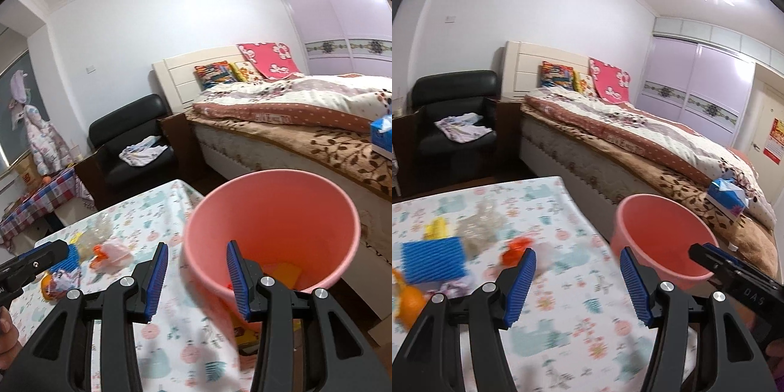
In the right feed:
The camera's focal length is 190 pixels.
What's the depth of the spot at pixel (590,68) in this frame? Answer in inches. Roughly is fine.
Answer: 74 inches.
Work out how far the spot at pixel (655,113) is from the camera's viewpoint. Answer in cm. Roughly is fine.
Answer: 276 centimetres.
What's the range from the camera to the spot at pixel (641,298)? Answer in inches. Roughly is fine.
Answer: 3 inches.
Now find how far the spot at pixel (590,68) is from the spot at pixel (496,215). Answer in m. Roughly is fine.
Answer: 2.26 metres.
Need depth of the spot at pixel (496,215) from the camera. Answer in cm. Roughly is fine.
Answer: 27 centimetres.
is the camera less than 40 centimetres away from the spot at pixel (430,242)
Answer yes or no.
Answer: Yes.
